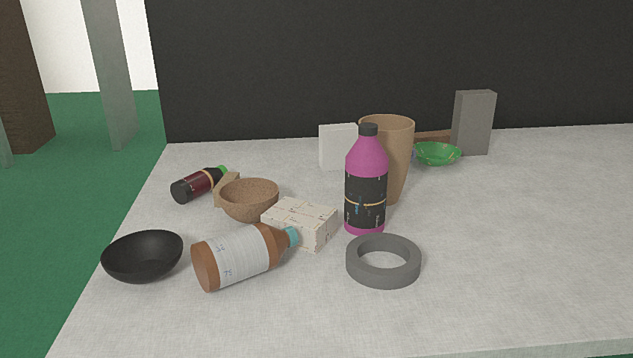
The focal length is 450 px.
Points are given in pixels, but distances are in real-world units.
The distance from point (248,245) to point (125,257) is 20.1 cm.
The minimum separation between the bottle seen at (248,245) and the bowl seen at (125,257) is 1.6 cm.
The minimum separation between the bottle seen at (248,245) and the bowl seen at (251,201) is 6.3 cm.
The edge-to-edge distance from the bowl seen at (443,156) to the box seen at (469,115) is 0.9 cm.
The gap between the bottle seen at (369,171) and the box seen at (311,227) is 1.6 cm.
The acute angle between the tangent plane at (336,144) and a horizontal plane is 90 degrees.
